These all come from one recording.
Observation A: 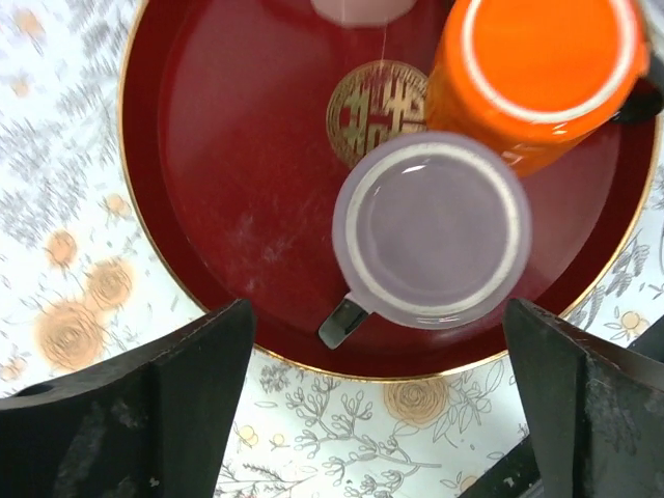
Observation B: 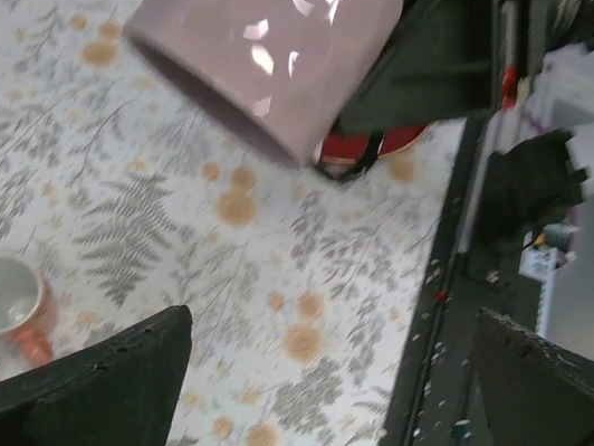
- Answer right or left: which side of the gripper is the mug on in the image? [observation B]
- Left
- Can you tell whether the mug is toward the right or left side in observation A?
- Right
